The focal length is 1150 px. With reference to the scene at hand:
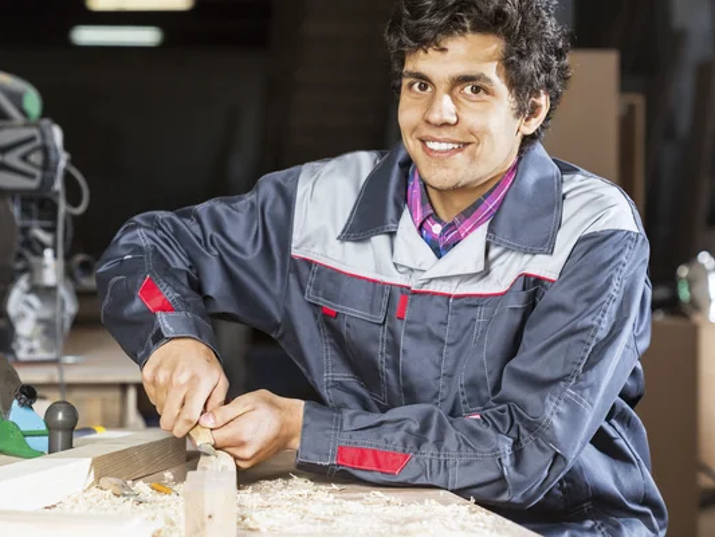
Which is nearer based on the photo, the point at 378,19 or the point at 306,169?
the point at 306,169

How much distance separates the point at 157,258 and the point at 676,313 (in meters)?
2.49

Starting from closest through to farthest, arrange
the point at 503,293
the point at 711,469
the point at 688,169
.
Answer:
the point at 503,293 < the point at 711,469 < the point at 688,169

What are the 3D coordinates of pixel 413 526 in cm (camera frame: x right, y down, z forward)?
(6, 27, 122)

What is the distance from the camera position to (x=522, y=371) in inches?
61.1

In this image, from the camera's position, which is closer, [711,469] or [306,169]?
[306,169]

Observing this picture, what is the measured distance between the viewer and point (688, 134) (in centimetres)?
583

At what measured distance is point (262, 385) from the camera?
6.10m

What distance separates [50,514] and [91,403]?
1.63m

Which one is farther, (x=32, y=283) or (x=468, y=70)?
(x=32, y=283)

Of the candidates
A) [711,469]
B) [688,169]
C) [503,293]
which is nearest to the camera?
[503,293]

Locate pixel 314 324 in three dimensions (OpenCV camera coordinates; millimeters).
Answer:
(-68, 88, 1829)

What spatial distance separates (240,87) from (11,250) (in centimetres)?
531

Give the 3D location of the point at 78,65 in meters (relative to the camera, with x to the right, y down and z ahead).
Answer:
(-1.91, -1.39, 7.84)

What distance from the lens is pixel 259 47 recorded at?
8248 millimetres

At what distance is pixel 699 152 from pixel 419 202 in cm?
437

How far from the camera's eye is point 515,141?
1.82 meters

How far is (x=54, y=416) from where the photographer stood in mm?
1543

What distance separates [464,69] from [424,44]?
2.8 inches

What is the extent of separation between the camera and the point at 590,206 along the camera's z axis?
1.72 metres

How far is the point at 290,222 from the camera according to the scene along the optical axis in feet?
6.14

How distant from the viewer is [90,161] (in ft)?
25.0

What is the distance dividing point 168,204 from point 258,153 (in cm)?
71
